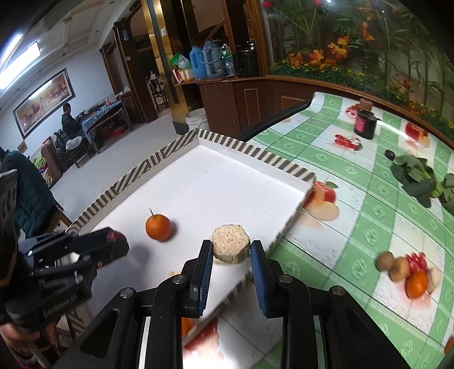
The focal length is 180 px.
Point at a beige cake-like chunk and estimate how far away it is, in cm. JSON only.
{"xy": [230, 241], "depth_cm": 11.7}
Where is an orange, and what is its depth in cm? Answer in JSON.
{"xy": [158, 226], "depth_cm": 18.4}
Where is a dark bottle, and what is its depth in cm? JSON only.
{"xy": [366, 121], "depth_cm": 27.7}
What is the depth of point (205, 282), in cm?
8.7
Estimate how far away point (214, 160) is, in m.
0.288
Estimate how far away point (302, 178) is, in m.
0.213
